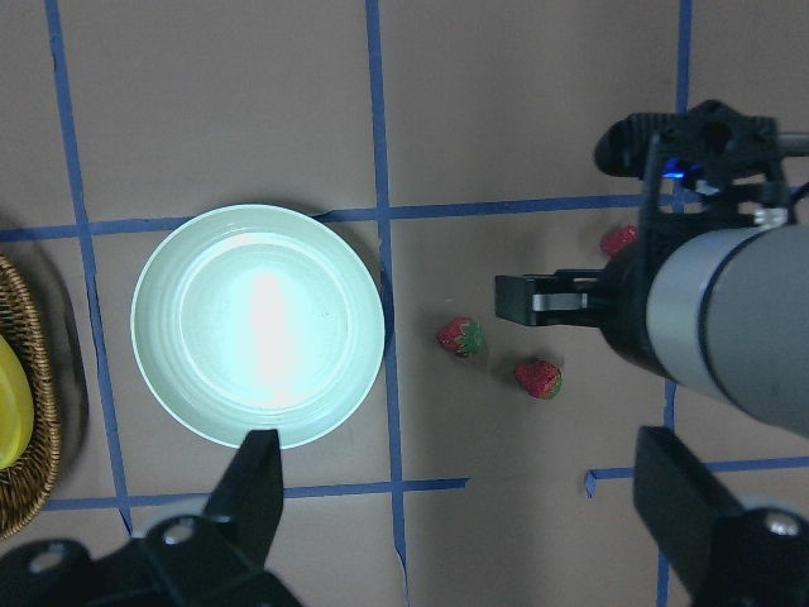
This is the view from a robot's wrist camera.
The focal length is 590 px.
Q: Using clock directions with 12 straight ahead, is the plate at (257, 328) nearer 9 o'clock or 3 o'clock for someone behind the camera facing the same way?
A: 9 o'clock
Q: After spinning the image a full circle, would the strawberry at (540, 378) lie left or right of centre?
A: right
